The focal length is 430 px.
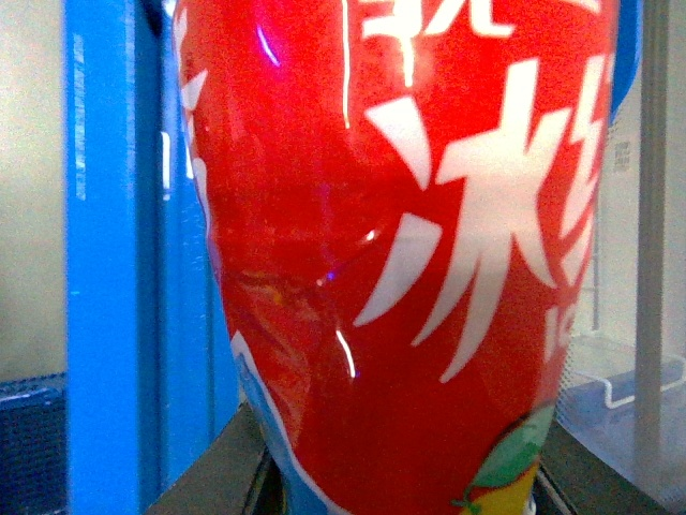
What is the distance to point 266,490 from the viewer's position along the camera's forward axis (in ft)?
0.222

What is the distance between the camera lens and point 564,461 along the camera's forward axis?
6.8cm

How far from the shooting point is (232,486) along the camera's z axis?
61 mm

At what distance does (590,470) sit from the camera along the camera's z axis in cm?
6.6

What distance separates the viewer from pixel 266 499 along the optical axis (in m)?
0.069

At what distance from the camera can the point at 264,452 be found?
6.8 cm

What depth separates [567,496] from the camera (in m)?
0.062

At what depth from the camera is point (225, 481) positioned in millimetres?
62

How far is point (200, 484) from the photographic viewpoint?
0.202ft
